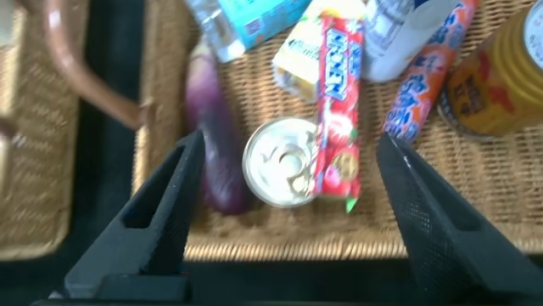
**Estimate the camera's range to the red candy stick pack @ x=337, y=110. I need it in cm. Digits only.**
18.0

**The point at x=419, y=204 closer than the gold can @ x=501, y=76?**
Yep.

**What depth does the camera see the round tin @ x=284, y=161 at? I need it in cm. Digits only.**
20.6

**What is the depth value of the point at x=320, y=25? I need it in cm. Digits only.**
21.1

**Is the gap between the camera and the point at x=58, y=201 smaller than 41 cm?**
Yep.

**I'm wondering how far the point at x=419, y=204 is from the round tin @ x=284, y=161. I need it in cm. Digits only.**
11.9

**Do you think the point at x=103, y=241 or the point at x=307, y=224 is closer to the camera?**
point at x=103, y=241

**what is distance of the point at x=19, y=104 to the camera
I need it in cm. Digits only.**
21.6

